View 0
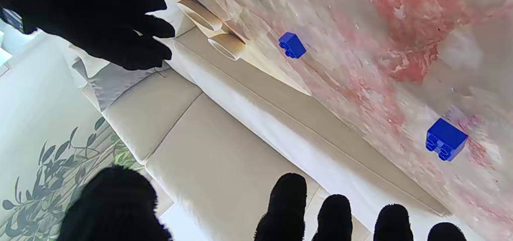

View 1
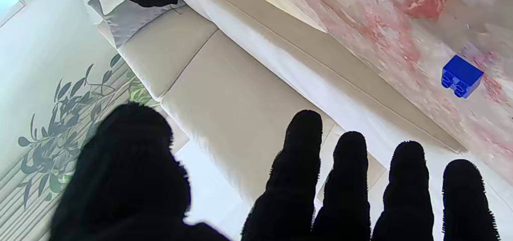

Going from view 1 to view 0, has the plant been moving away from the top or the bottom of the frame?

The top.

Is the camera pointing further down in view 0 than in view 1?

No.

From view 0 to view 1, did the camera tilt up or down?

Down.

